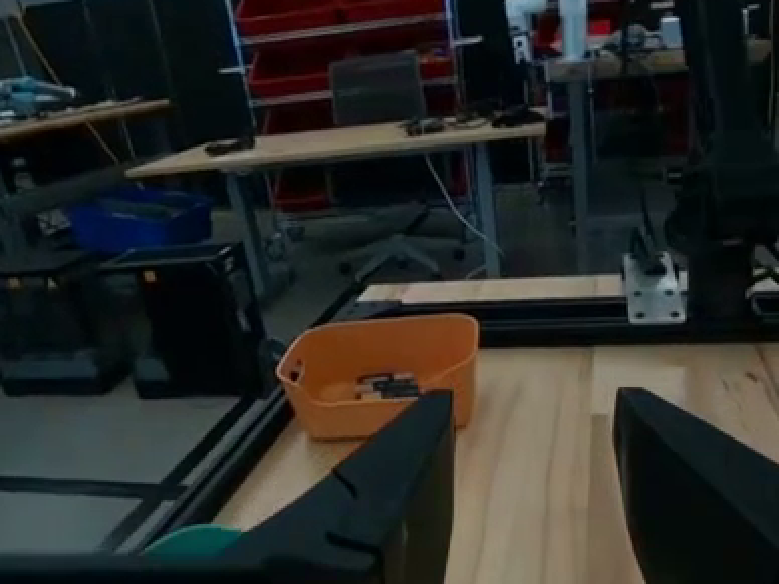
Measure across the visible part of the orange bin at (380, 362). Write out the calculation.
True span ≈ 14.6 cm
Edges: (283, 389), (477, 366)
Apparent span = √((477 - 283)² + (389 - 366)²) = 195 px
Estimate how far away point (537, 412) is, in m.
0.512
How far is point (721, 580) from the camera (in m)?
0.069
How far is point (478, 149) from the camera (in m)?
2.867
